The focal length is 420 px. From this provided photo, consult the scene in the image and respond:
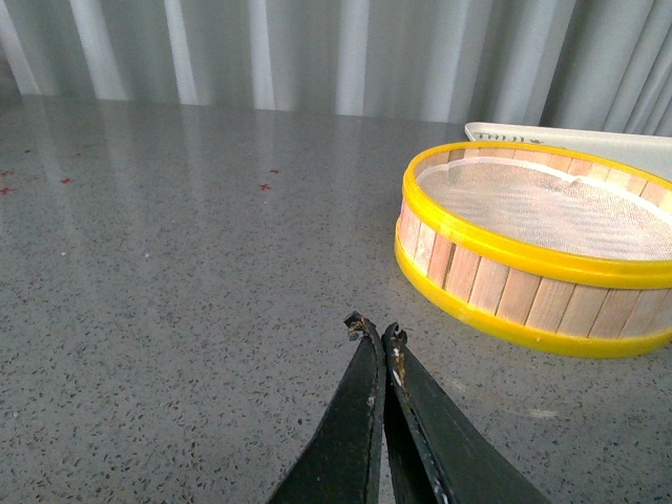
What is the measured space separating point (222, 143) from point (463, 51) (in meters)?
0.404

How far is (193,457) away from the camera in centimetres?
18.8

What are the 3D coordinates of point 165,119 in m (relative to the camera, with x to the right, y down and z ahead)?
(-0.281, -0.230, 0.690)

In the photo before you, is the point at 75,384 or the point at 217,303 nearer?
the point at 75,384

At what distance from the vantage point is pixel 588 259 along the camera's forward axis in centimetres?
22.5

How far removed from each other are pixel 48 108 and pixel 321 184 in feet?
1.871

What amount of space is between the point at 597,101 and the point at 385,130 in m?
0.356

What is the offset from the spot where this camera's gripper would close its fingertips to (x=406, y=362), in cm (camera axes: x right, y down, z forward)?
(0.6, 0.0, -1.7)

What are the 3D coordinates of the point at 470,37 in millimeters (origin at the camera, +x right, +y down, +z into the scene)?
(211, -345, 648)

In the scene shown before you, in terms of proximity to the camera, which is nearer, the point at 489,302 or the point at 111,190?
the point at 489,302

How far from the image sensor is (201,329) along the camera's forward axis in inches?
10.21

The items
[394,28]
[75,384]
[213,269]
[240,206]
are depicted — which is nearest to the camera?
[75,384]

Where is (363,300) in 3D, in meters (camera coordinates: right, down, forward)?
(0.020, 0.029, 0.291)

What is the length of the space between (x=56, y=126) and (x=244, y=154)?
318mm

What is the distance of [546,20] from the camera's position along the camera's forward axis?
0.622 m

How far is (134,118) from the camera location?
2.256 feet

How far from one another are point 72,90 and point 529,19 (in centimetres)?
81.9

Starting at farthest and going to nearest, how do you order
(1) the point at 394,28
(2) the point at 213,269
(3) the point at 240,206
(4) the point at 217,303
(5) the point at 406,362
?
(1) the point at 394,28, (3) the point at 240,206, (2) the point at 213,269, (4) the point at 217,303, (5) the point at 406,362

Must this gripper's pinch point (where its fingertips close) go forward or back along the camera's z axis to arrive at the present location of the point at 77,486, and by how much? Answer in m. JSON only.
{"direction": "forward", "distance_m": 0.074}

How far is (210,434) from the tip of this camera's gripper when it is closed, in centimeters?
13.4

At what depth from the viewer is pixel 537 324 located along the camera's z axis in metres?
0.250

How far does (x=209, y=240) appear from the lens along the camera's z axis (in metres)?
0.353

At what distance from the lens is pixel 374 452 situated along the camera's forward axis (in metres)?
0.065

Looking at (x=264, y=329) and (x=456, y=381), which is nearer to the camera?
(x=456, y=381)

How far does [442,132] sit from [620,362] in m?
0.511

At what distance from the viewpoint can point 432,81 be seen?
2.317 feet

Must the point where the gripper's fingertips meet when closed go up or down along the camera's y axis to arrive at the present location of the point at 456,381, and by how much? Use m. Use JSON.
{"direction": "down", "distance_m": 0.048}
